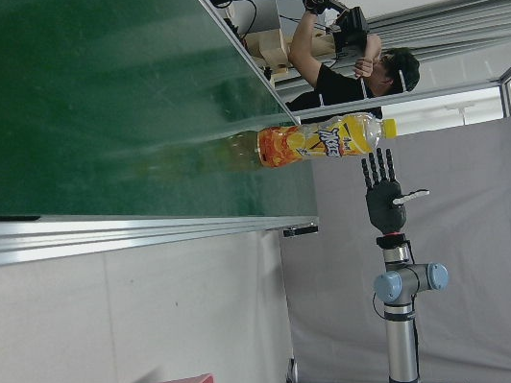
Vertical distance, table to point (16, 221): 0.0 cm
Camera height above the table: 15.2 cm
